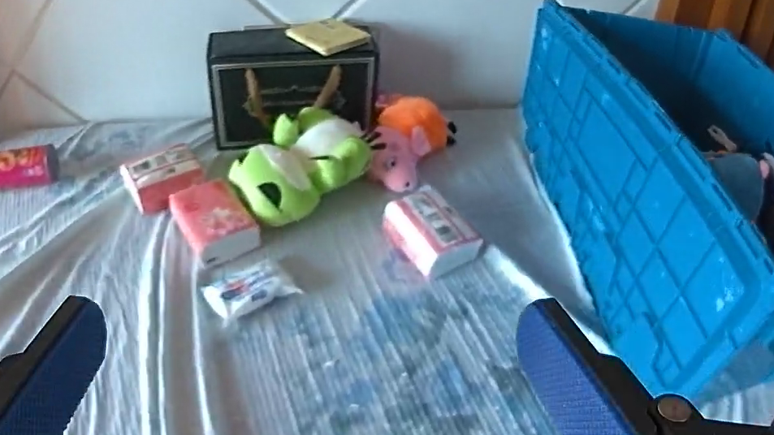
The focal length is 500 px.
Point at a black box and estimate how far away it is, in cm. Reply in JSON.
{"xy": [288, 71], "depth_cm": 79.4}
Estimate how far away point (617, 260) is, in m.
0.503
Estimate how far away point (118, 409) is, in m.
0.495
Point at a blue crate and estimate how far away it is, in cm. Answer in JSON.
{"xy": [622, 101], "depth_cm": 50.4}
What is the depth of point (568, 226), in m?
0.684
